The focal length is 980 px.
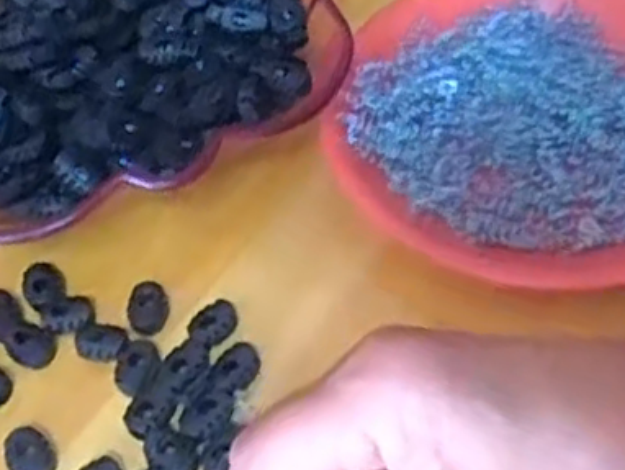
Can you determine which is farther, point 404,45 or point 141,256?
point 404,45

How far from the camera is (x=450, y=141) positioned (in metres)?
0.453

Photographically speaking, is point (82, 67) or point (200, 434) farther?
point (82, 67)

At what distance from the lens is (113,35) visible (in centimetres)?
46.5

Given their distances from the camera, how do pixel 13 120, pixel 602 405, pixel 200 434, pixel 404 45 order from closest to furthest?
pixel 602 405 < pixel 200 434 < pixel 13 120 < pixel 404 45

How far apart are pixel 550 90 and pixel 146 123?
0.619ft

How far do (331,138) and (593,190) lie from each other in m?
0.118

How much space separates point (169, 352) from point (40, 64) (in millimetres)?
145

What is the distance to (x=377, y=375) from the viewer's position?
0.746 feet

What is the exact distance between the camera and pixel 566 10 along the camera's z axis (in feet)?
1.623

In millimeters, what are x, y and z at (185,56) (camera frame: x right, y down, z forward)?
(-59, -82, 448)

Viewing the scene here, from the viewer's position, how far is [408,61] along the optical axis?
18.96 inches

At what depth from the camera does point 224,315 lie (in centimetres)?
41.2

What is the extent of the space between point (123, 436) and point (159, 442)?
16 millimetres

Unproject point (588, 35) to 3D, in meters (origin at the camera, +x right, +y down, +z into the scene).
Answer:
(0.139, -0.101, 0.490)

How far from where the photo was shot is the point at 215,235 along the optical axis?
17.25 inches

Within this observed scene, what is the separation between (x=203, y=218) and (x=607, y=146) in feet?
0.609

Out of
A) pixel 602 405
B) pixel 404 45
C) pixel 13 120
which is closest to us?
pixel 602 405

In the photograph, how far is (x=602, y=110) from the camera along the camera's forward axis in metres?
0.452

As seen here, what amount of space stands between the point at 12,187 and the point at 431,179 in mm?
185

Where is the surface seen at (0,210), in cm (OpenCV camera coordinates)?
(-13.5, -1.1, 42.4)

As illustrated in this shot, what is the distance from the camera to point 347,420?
22.8 centimetres

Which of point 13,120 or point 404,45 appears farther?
point 404,45
